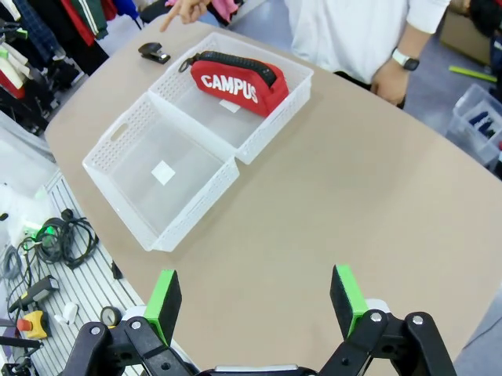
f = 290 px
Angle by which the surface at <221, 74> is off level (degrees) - 86°
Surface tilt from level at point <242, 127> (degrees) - 1°
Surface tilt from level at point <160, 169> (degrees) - 0°
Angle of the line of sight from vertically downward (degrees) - 27°
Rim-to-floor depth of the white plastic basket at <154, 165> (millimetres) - 71 millimeters
